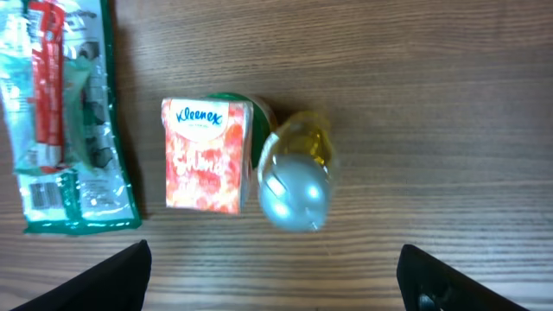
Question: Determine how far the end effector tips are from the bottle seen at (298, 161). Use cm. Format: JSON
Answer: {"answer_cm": 4.4}

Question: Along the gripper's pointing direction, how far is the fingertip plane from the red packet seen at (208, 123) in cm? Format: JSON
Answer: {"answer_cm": 9.3}

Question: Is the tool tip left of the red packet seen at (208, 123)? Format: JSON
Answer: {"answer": false}

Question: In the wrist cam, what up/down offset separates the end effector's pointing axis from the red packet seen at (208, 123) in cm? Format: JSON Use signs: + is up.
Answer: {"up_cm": 1.7}

